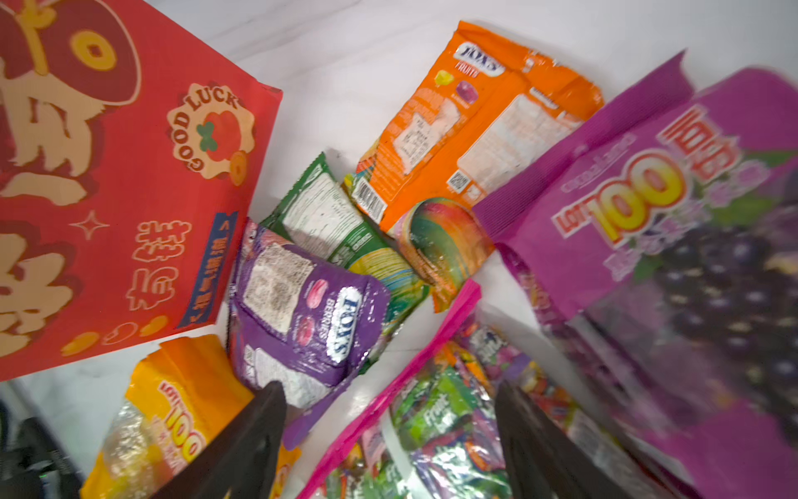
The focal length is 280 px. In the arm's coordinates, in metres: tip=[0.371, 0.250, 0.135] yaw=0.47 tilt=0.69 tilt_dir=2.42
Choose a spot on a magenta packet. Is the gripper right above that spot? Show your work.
Magenta packet: at (646, 234)
Spot straight below the gripper: (434, 345)
Offset right in the image ≈ 0.109 m
Offset up in the image ≈ 0.060 m
Image right, in the arm's axes = (cos(yaw), sin(yaw)) = (cos(0.47), sin(0.47)) = (0.892, 0.453)
Image up, in the arm's axes = (-sin(yaw), cos(yaw)) = (-0.453, 0.892)
Move = offset right · image right + offset up · image up = 0.109 · (0.892, 0.453) + 0.060 · (-0.453, 0.892) = (0.070, 0.103) m
Goal = tip + move = (0.371, 0.250) + (0.070, 0.103) = (0.441, 0.353) m
Distance to move = √(0.070² + 0.103²) = 0.125 m
Lined up (within 0.02 m)? 0.125 ≥ 0.02, so no
